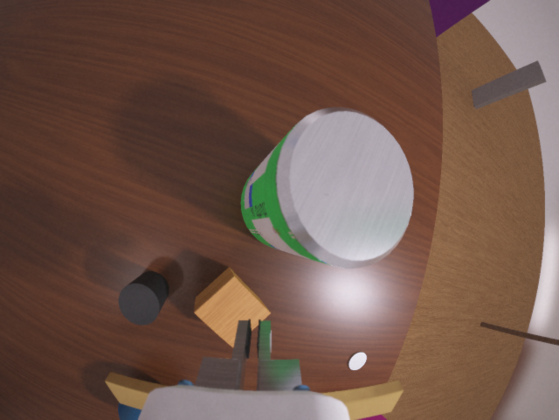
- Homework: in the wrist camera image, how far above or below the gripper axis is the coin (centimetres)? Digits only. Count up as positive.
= -12.5
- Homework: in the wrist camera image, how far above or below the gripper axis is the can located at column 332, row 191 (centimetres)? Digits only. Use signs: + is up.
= +6.5
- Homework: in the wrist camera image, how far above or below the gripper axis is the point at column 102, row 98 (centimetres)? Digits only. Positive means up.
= +13.8
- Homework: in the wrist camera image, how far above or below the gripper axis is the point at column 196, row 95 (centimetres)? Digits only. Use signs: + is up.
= +13.2
